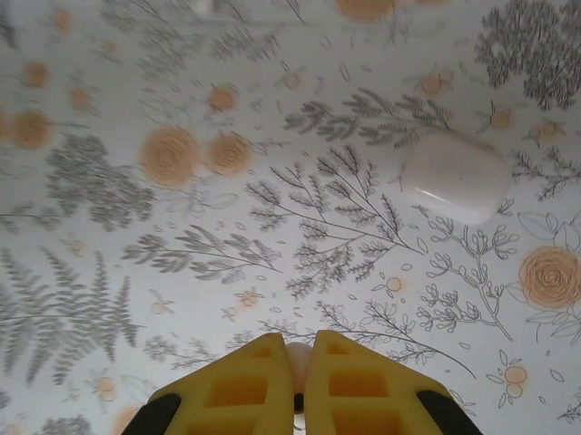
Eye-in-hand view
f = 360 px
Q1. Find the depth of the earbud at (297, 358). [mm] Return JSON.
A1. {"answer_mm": 79}

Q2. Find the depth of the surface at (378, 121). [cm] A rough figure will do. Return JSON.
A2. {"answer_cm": 23}

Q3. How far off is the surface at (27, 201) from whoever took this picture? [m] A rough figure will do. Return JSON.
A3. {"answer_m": 0.25}

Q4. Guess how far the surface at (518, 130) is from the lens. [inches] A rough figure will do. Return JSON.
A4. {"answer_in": 9}

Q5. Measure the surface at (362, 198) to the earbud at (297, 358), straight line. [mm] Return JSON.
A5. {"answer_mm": 164}

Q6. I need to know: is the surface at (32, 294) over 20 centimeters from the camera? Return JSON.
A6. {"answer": true}

